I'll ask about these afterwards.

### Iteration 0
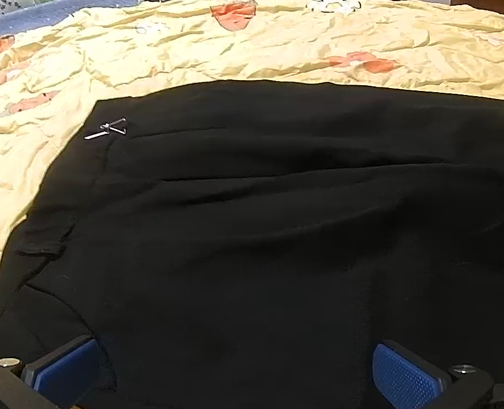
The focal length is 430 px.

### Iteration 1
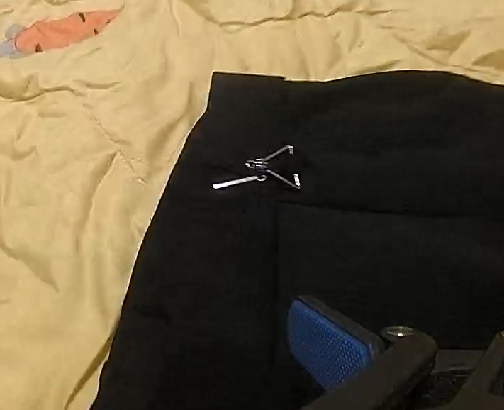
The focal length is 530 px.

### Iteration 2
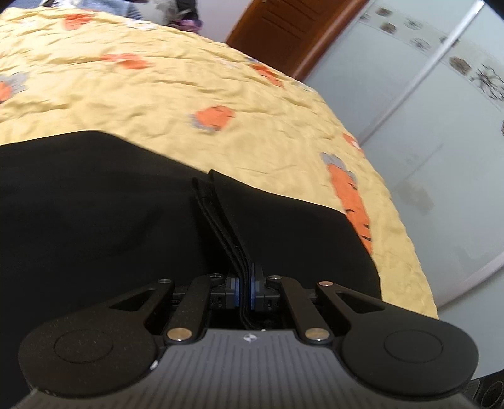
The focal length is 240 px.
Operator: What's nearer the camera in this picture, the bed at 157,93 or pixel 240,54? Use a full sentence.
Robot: Measured from the camera, the closer of the bed at 157,93 and pixel 240,54 is the bed at 157,93.
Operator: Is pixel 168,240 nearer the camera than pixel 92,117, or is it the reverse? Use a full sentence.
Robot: In the depth comparison of pixel 168,240 and pixel 92,117, the closer one is pixel 168,240.
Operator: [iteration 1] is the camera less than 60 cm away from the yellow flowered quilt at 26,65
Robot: Yes
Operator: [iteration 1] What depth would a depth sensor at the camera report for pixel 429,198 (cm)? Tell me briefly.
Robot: From the lens, pixel 429,198 is about 23.4 cm away.
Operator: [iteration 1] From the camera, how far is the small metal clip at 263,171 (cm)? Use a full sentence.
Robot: The range from the camera to the small metal clip at 263,171 is 24.6 cm.
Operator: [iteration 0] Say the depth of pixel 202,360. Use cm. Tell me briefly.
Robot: Pixel 202,360 appears at a camera distance of 19.9 cm.
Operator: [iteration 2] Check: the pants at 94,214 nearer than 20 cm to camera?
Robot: Yes
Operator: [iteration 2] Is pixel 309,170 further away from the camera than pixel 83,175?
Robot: Yes
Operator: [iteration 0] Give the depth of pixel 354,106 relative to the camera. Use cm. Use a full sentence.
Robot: Seen from the camera, pixel 354,106 lies at a depth of 38.6 cm.
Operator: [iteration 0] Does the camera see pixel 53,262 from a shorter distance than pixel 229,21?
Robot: Yes
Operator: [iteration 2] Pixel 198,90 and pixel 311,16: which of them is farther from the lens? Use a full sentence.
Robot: Measured from the camera, the farther of pixel 198,90 and pixel 311,16 is pixel 311,16.
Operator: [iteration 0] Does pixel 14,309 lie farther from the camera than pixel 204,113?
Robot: No
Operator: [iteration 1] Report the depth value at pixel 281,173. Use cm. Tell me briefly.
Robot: The range from the camera to pixel 281,173 is 24.6 cm.
